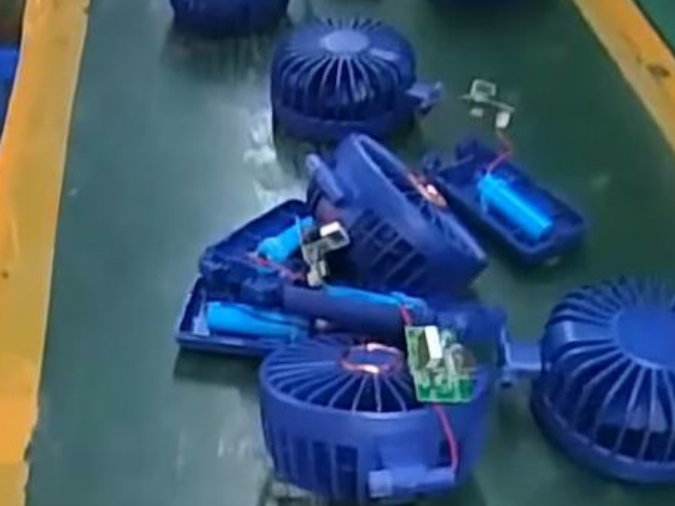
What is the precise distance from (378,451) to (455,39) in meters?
0.422

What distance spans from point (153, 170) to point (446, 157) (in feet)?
0.568

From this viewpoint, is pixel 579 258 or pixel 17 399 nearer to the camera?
pixel 17 399

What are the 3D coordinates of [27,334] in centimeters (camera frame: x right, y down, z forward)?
(-15.1, 4.0, 47.3)

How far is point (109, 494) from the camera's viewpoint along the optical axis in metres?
0.404

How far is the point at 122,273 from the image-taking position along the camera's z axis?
51.8cm

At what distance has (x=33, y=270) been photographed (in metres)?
0.507

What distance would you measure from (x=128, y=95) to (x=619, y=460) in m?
0.394

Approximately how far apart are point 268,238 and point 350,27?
0.178 meters

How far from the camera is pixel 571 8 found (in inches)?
26.93

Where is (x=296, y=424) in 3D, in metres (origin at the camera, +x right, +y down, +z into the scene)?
(-0.015, 0.062, 0.355)

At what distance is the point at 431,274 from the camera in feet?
1.472

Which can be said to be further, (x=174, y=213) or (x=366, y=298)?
(x=174, y=213)

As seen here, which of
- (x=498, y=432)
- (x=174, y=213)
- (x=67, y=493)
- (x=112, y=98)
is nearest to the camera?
(x=67, y=493)

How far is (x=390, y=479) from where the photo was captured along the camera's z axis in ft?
1.098

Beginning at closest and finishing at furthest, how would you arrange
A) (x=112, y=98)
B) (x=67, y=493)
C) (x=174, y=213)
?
(x=67, y=493)
(x=174, y=213)
(x=112, y=98)

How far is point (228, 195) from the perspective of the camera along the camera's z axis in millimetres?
550

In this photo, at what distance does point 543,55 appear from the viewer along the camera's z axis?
2.167 feet

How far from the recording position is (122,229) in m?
0.545

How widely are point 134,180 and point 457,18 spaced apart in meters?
0.282

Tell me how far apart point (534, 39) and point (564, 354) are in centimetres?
32.1

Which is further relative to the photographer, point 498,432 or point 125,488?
point 498,432

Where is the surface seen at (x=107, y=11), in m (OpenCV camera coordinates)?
(-0.170, -0.179, 0.717)
